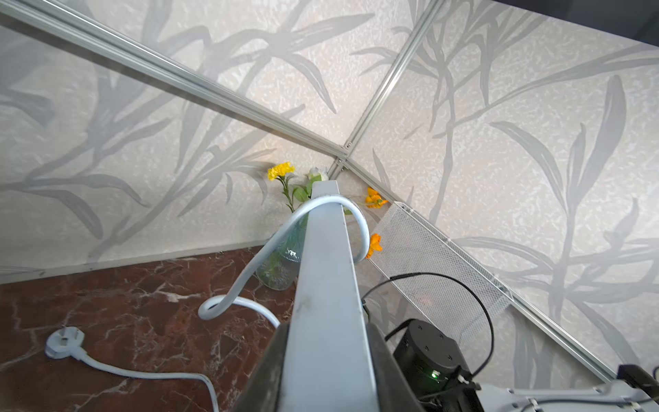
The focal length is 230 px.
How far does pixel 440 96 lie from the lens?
2.356 feet

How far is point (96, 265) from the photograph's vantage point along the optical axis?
0.449 meters

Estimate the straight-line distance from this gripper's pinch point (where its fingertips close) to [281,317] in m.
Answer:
0.573

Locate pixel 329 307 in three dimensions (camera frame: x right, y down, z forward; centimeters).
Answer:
(0.1, 3.7, 8.9)

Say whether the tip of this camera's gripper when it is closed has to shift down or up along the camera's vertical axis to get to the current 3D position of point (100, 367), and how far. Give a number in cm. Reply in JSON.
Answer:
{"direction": "down", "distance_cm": 17.6}

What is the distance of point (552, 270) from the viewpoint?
1.868ft

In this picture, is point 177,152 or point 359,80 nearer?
point 177,152

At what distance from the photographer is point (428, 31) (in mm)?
741

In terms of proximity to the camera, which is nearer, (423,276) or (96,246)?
(96,246)

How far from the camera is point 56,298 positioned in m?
0.379

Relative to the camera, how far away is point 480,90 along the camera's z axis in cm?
66.4

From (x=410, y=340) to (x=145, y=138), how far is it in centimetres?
51.3

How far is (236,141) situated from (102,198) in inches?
10.50

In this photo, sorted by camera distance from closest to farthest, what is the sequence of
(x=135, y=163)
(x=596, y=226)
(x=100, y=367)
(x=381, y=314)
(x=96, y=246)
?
(x=100, y=367)
(x=135, y=163)
(x=96, y=246)
(x=596, y=226)
(x=381, y=314)

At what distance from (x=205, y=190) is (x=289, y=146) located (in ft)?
0.825

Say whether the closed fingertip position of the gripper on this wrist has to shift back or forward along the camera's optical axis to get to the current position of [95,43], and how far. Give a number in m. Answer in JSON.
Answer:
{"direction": "forward", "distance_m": 0.184}

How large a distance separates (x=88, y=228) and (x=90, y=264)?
0.071 meters

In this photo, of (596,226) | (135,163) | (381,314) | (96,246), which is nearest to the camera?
(135,163)

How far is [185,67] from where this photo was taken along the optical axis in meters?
0.374

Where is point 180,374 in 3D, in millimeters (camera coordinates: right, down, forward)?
(-250, 269, 391)

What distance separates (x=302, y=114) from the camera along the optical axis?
2.091 feet

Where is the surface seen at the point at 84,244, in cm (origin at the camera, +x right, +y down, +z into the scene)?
(-46.6, 7.1, 44.1)

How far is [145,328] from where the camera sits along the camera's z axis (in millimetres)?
415

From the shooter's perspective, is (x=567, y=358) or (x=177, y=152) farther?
(x=567, y=358)

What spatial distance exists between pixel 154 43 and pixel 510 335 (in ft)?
3.153

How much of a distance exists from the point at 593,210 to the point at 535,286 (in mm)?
209

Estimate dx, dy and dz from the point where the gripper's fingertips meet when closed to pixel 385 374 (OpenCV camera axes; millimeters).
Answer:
(17, -4, -28)
